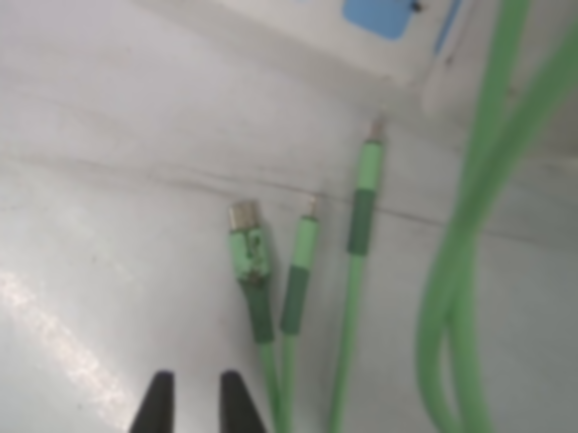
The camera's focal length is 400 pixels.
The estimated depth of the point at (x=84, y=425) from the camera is 12.3 cm.
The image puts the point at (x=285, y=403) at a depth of 13.2 cm.
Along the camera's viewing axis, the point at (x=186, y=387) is 12.8 cm out.
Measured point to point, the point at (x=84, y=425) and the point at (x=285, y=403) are 6.6 cm apart.
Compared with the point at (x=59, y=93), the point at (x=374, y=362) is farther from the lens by 2.2 cm.
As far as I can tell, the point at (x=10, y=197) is 11.5 cm from the camera.
